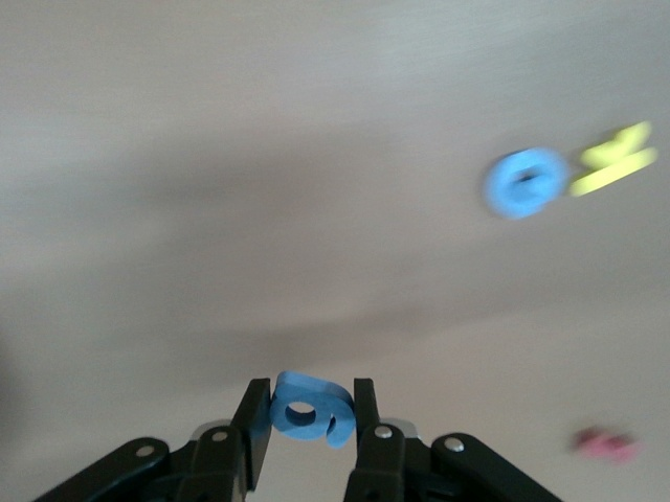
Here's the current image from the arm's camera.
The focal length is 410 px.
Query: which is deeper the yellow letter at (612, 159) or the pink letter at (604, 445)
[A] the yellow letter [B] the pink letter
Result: [B] the pink letter
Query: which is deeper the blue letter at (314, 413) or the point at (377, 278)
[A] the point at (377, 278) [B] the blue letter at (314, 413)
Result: [A] the point at (377, 278)
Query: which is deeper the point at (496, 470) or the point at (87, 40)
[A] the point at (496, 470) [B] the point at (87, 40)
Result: [B] the point at (87, 40)
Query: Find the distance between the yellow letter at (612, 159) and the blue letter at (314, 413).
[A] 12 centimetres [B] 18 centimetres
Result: [B] 18 centimetres
